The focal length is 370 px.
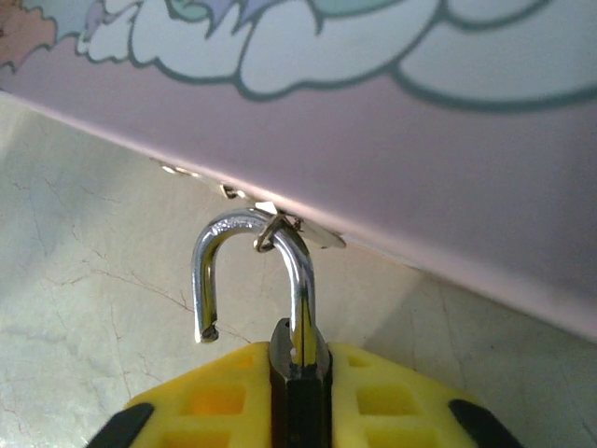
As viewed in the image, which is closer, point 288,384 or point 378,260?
point 288,384

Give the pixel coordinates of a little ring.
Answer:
(268, 235)

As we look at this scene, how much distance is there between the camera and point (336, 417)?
60 mm

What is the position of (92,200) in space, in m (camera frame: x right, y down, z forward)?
(-0.103, -0.013, 0.187)

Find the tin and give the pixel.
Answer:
[420, 159]

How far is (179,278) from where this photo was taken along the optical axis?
140 millimetres

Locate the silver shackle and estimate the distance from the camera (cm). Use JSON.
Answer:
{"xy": [243, 228], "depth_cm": 8.0}

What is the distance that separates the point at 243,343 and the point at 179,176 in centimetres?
7.7

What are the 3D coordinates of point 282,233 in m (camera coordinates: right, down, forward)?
(-0.002, 0.002, 0.075)

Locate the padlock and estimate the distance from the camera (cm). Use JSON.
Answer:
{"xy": [298, 327], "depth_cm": 7.6}

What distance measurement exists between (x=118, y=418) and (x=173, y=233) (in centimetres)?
9.4

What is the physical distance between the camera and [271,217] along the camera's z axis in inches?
2.94

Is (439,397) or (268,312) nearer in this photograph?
(439,397)

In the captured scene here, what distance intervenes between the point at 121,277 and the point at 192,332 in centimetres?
5.1

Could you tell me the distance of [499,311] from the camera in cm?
8.4

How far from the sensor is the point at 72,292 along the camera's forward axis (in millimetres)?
176

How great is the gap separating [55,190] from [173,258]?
0.384 ft

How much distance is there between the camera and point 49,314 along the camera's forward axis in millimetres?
182

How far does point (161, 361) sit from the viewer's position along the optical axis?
134mm

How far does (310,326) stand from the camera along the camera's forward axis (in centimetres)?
7.6

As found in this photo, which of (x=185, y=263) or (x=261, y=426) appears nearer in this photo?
(x=261, y=426)
